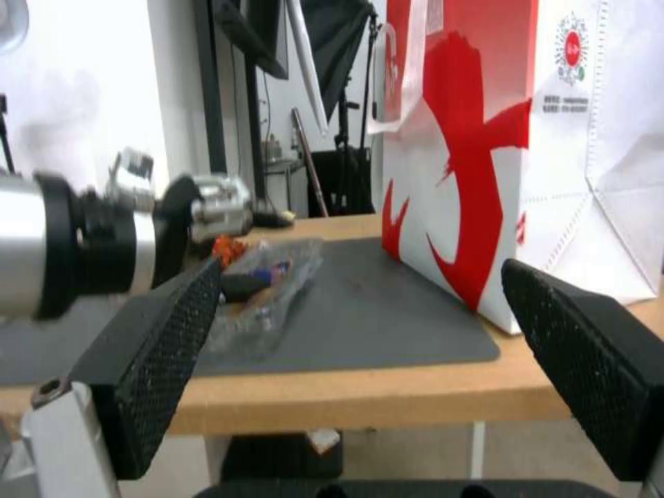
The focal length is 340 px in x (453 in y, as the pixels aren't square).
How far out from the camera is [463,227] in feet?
1.16

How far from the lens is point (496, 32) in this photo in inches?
11.34

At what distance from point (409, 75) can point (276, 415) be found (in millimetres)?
271

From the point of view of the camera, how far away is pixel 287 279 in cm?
41.2

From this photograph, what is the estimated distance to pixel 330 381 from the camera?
27.9 centimetres

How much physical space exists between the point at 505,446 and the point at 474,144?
4.259 feet

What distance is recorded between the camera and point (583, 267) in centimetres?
32.5

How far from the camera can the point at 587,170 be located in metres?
0.31

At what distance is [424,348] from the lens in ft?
1.01

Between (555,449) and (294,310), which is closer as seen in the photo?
(294,310)

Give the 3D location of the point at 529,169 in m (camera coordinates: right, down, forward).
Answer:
(0.167, -0.054, 0.286)

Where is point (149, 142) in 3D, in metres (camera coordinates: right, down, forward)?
(-0.487, -0.217, 0.875)

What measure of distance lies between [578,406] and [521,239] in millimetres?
237

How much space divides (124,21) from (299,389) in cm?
89.9

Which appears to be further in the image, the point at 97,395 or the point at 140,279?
the point at 140,279

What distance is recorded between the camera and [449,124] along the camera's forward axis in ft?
1.14

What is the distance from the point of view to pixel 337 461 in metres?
1.20

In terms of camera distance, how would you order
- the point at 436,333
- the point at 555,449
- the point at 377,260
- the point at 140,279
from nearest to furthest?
the point at 140,279 → the point at 436,333 → the point at 377,260 → the point at 555,449

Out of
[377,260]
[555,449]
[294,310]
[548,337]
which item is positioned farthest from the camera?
[555,449]

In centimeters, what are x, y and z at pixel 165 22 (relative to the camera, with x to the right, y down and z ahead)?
(-45.5, -46.7, 89.4)

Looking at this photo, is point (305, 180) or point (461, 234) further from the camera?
point (305, 180)

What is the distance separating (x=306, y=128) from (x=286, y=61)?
1288 mm

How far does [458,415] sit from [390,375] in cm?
5.6
